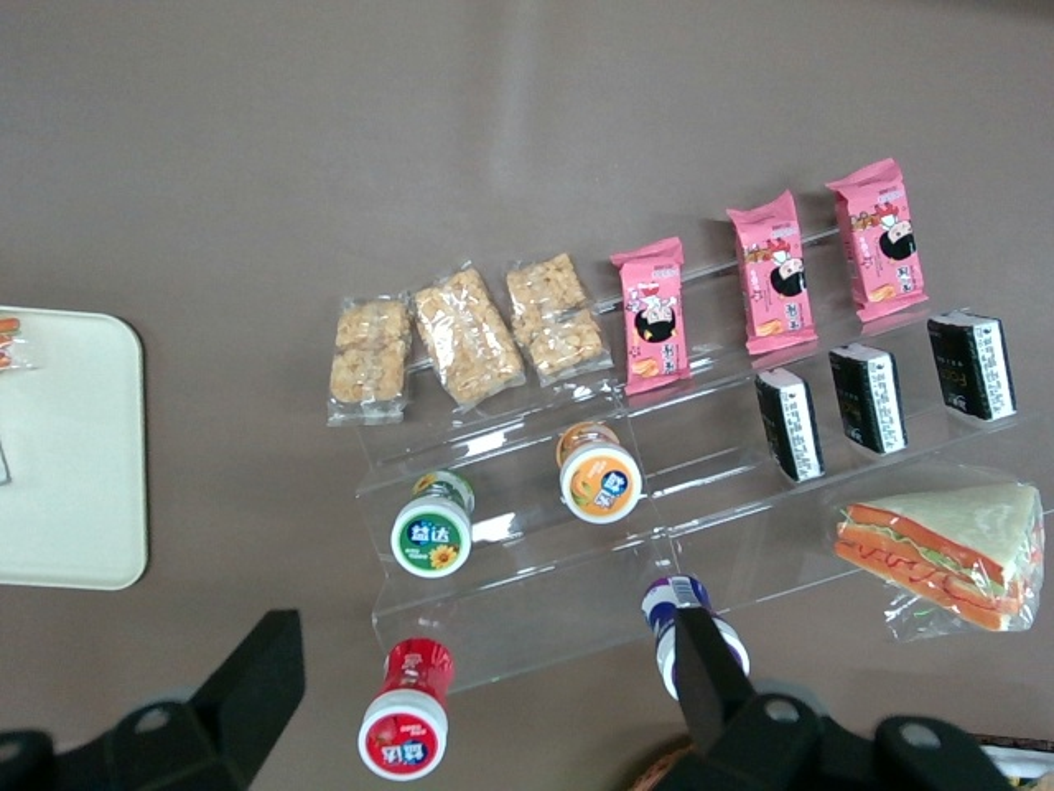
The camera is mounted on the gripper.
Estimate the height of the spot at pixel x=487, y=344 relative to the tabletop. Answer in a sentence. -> It's 1.8 in up.
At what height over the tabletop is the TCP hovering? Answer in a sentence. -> The drop is 17.4 in.
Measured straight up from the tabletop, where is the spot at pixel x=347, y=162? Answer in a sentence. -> It's 0.0 in up.
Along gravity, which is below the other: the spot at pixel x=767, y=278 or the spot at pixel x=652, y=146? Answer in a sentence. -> It's the spot at pixel x=652, y=146.
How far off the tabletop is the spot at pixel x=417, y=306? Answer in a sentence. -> Its height is 0.8 in.
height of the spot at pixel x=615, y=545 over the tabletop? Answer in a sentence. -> Its height is 0.7 in.
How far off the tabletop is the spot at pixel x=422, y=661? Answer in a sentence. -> It's 6.9 in up.
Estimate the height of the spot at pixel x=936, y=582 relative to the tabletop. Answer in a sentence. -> It's 7.1 in up.
